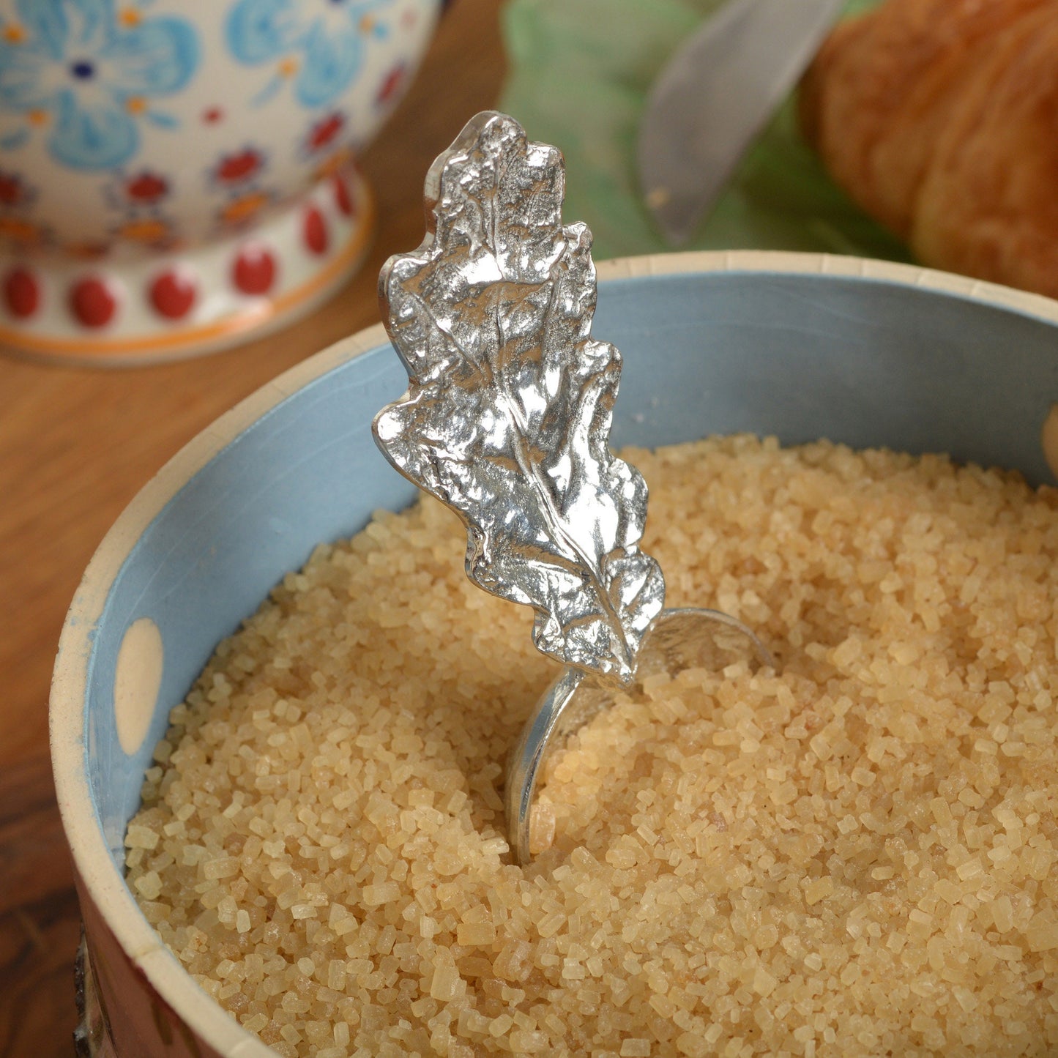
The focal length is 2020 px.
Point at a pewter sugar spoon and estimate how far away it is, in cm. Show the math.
Position in the image: (532, 435)
Edges: (463, 128), (527, 858)
Apparent size = √((527 - 463)² + (858 - 128)²) = 733 px
Actual size ≈ 6.7 cm
Depth = focal length × actual size / apparent size = 2020 × 6.7 / 733 = 18.5 cm
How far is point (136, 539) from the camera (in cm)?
18.9
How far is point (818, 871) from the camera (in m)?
0.19
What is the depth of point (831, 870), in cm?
18.9
